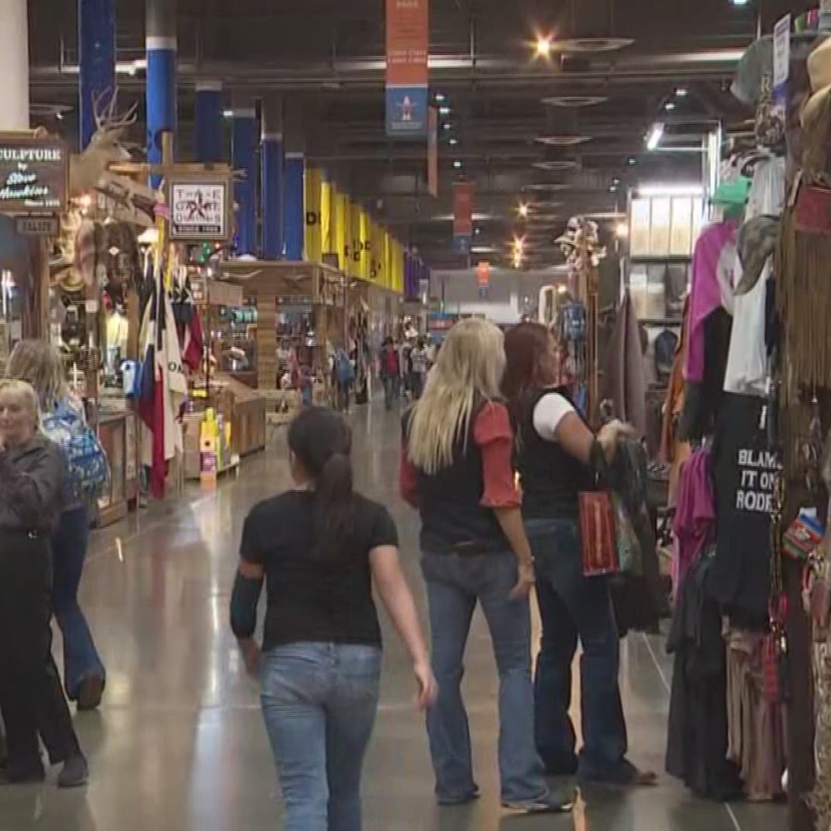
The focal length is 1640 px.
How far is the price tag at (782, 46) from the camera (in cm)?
436.7
